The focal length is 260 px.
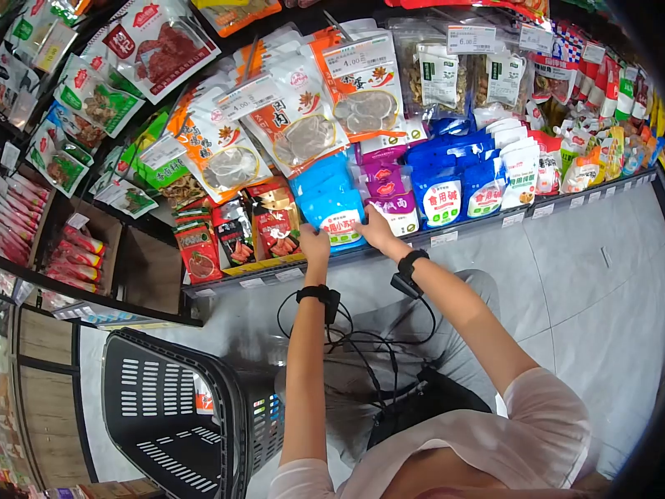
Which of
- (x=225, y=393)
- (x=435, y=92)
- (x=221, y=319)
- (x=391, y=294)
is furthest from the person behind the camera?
(x=221, y=319)

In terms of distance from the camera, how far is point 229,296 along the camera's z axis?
0.891m

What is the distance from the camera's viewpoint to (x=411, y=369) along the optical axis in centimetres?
55.2

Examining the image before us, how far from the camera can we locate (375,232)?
51.2 centimetres

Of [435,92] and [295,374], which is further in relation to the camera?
[435,92]

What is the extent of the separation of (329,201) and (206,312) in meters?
0.677

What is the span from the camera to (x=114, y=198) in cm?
36.0

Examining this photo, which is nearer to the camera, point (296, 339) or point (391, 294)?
point (296, 339)

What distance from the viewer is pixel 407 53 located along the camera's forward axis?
0.339 meters

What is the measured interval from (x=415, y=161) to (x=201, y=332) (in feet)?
3.039

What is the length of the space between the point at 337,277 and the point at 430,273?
42.0 cm

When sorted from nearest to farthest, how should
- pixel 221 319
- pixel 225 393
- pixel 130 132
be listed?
1. pixel 225 393
2. pixel 130 132
3. pixel 221 319

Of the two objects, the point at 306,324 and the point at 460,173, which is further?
the point at 460,173

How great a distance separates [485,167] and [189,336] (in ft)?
3.682

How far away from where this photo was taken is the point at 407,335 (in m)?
0.558

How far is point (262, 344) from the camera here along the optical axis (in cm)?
78.7

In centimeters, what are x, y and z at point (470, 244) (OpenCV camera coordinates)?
(45.1, -1.4, 74.8)

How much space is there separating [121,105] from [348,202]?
1.697 feet

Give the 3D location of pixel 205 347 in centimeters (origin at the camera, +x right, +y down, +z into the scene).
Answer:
(-45.9, 36.9, 81.0)

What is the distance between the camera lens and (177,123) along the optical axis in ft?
1.225

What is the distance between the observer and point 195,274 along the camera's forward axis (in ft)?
2.529

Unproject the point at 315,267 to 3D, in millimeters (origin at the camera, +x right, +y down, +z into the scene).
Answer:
(-32, 34, 483)

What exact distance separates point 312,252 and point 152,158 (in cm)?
34.2
